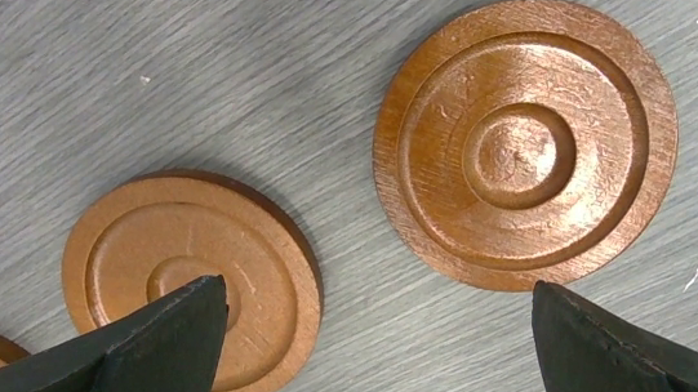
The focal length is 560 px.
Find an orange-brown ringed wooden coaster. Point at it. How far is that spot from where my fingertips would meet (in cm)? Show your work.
Where the fingertips would meet: pixel (377, 288), depth ≈ 14.9 cm
Orange-brown ringed wooden coaster: pixel (525, 150), depth ≈ 20.6 cm
Forward = object depth - fingertip depth = 20.6 - 14.9 = 5.7 cm
Right of the fingertips ≈ 5.4 cm
Down from the fingertips ≈ -4.4 cm
Distance = √(forward² + right² + down²) = √(5.7² + 5.4² + (-4.4)²) = 9.0 cm
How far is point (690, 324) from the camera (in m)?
0.235
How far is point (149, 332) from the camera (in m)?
0.102
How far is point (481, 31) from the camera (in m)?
0.187
